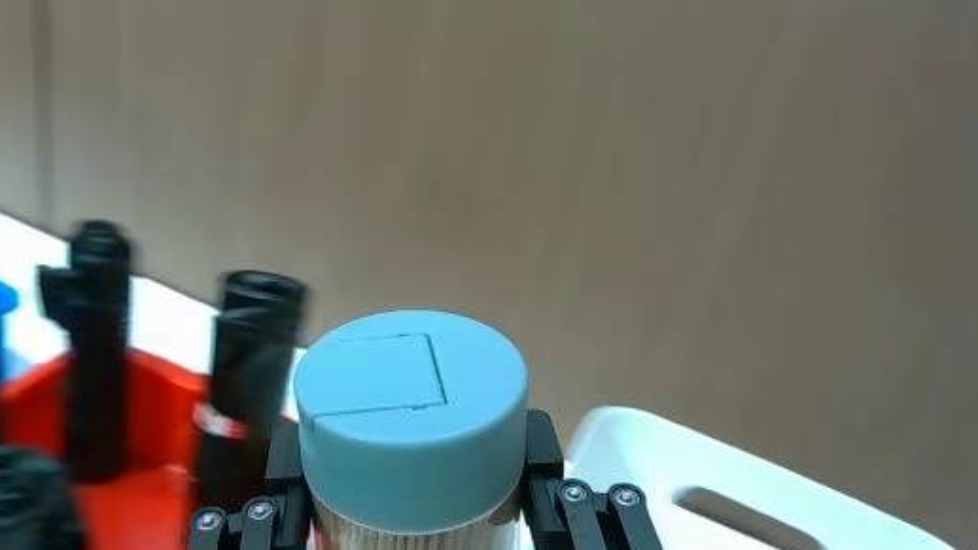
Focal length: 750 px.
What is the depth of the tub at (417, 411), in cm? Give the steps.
Physical span: about 4.0 cm
Edges: (305, 466), (524, 446)
Span in pixels = sqrt((524 - 305)^2 + (466 - 446)^2) = 220 px
Distance = focal length * physical span / span in pixels = 750 * 4.0 / 220 = 13.6 cm
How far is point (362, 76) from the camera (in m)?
0.514
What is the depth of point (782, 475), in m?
0.386
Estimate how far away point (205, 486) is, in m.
0.397
